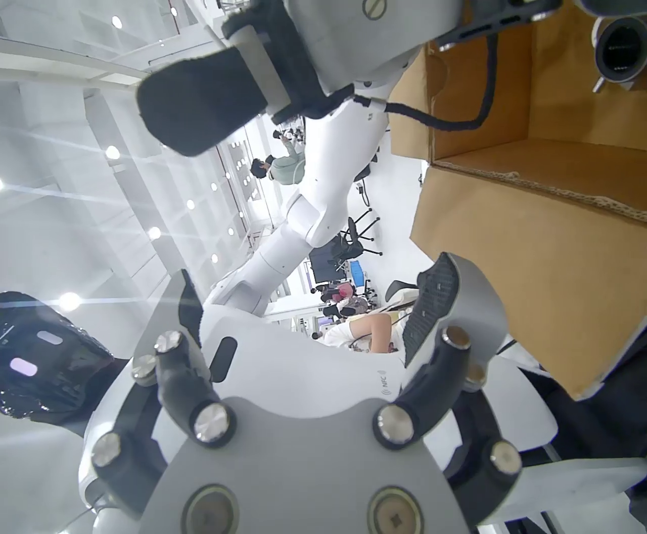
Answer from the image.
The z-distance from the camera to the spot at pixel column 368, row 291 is 414.2cm.
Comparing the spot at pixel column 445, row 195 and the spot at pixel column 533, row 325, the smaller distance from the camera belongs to the spot at pixel column 533, row 325.
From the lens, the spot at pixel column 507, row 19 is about 6.8cm away.
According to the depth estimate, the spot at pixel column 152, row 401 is 7.3cm from the camera.
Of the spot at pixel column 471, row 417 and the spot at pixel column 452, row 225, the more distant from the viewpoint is the spot at pixel column 452, row 225.
